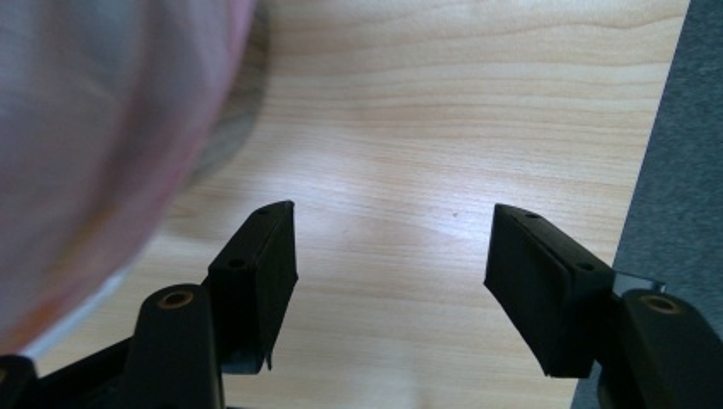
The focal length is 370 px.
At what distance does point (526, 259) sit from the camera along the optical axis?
0.085 metres

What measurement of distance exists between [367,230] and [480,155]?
2.73 inches

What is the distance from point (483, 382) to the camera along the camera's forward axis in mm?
224

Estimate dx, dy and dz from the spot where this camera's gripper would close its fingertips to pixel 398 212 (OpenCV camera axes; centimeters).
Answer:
(1.1, -0.2, 8.3)

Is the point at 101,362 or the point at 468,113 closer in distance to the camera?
the point at 101,362

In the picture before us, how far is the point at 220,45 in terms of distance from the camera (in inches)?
6.91

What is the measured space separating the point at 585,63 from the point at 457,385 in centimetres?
19.0

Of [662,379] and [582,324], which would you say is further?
[582,324]

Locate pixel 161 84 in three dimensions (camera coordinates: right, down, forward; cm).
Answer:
(-9.9, -5.9, 18.2)

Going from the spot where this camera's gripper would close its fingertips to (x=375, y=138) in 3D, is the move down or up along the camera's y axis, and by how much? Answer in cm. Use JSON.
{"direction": "up", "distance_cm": 3.9}

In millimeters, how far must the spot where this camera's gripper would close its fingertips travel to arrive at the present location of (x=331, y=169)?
86

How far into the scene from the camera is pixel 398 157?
0.613 feet

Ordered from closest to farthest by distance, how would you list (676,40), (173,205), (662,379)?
(662,379), (676,40), (173,205)

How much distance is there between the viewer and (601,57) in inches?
6.55

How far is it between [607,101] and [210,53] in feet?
0.620

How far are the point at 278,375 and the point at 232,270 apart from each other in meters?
0.192

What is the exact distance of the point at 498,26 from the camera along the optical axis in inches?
6.52

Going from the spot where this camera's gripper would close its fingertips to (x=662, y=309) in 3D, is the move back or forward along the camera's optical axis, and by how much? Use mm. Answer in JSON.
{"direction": "back", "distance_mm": 49}

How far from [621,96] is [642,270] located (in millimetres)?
866

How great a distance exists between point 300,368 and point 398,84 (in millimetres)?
178

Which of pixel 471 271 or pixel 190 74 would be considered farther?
pixel 471 271

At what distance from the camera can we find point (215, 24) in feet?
0.567

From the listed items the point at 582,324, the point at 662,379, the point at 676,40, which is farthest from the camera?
the point at 676,40

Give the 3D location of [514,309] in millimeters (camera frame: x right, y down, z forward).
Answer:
(38, 26, 91)

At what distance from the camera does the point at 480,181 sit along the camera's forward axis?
7.38 inches

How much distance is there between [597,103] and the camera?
17.2 centimetres

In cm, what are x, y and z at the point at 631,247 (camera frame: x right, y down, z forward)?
(60.5, 9.8, 82.1)
